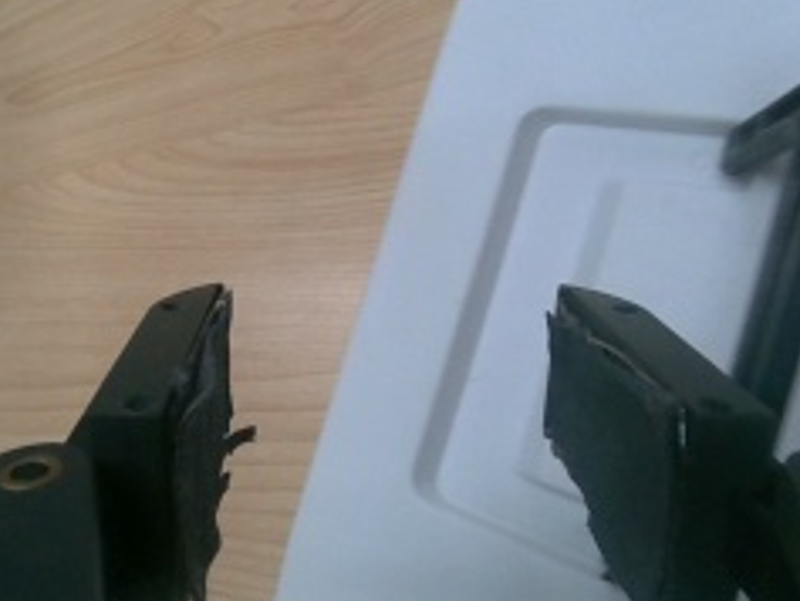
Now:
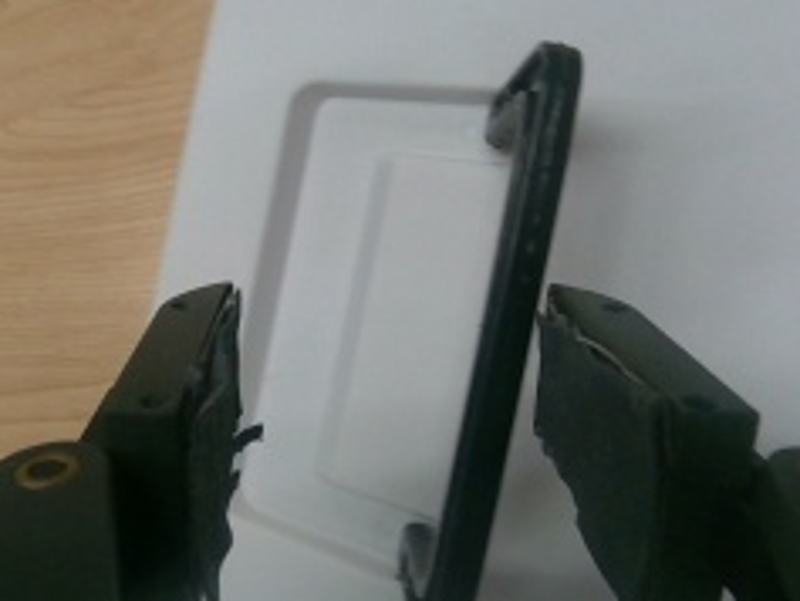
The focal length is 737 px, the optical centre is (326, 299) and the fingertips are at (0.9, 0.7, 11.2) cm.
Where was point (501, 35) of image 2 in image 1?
[747, 72]
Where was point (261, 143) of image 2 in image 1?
[485, 161]
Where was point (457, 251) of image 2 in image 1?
[685, 271]
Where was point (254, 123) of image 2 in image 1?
[479, 142]
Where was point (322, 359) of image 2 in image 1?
[530, 366]
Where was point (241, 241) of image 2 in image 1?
[457, 252]
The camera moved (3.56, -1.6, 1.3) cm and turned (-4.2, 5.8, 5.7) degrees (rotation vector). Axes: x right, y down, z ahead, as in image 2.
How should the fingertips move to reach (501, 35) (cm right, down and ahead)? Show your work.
Same point in image 1: (747, 72)
Lens distortion: small
With the camera's turn undone = (747, 72) rotated by (4.2, -5.8, -5.7) degrees = (637, -12)
Disparity in x = 637 − 501 = 136 px
Pixels from centre = 637 − 326 = 311 px
Depth = (focal length × move right − pixels from centre × move ahead) ÷ disparity = (737 × 3.56 − 311 × 1.3) ÷ 136 = (2623.72 − 404.3) ÷ 136 = 2219.42 ÷ 136 = 16.3 cm
Right of the camera = (x − centre x) × depth ÷ focal length = (501 − 326) × 16.3 ÷ 737 = 3.9 cm
Down from the camera = (y − centre y) × depth ÷ focal length = (35 − 299) × 16.3 ÷ 737 = -5.8 cm
Offset = (right, down, depth) − fingertips = (3.9, -5.8, 16.3) − (0.9, 0.7, 11.2) = (3.0, -6.5, 5.1) cm
Would the fingertips close on that exact spot? no
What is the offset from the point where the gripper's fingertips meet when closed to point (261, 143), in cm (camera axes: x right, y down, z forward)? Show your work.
Same point in image 1: (485, 161)
Lens distortion: small
With the camera's turn undone = (485, 161) rotated by (4.2, -5.8, -5.7) degrees = (393, 95)
Disparity in x = 393 − 261 = 132 px
Pixels from centre = 393 − 326 = 67 px
Depth = (focal length × move right − pixels from centre × move ahead) ÷ disparity = (737 × 3.56 − 67 × 1.3) ÷ 132 = (2623.72 − 87.1) ÷ 132 = 2536.62 ÷ 132 = 19.2 cm
Right of the camera = (x − centre x) × depth ÷ focal length = (261 − 326) × 19.2 ÷ 737 = -1.7 cm
Down from the camera = (y − centre y) × depth ÷ focal length = (143 − 299) × 19.2 ÷ 737 = -4.1 cm
Offset = (right, down, depth) − fingertips = (-1.7, -4.1, 19.2) − (0.9, 0.7, 11.2) = (-2.6, -4.8, 8.0) cm
Would the fingertips close on that exact spot? no
